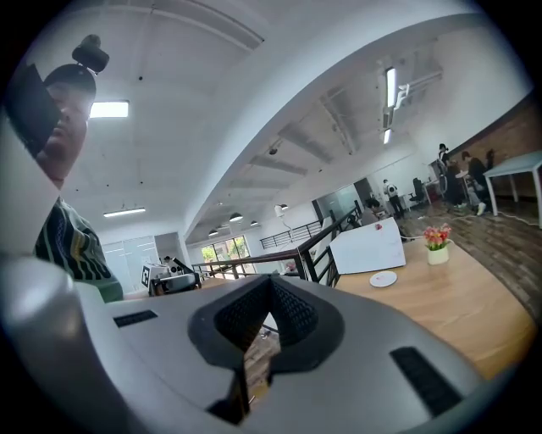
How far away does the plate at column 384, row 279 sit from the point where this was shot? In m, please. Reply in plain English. In camera coordinates, the plate at column 384, row 279 has a depth of 0.52 m.
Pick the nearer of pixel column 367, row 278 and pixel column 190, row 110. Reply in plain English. Between pixel column 367, row 278 and pixel column 190, row 110, the lens is nearest to pixel column 367, row 278.
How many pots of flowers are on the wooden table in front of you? One
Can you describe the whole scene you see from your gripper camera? I'm in a large indoor space with white walls and ceiling, dark railings and a wood-look floor. Past my gripper is a wooden table holding a small pot of flowers, a white panel or box and a flat white disc. A person in a dark cap is close by on the left, and more people are in the background on the right.
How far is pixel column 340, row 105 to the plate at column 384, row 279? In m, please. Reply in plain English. Going straight from pixel column 340, row 105 to the plate at column 384, row 279 covers 3.67 m.
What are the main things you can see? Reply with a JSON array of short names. ["wooden table", "potted flowers", "white panel or box", "white disc", "dark railing", "person in a dark cap", "people in the background", "white table", "ceiling lights", "black gripper fingers"]
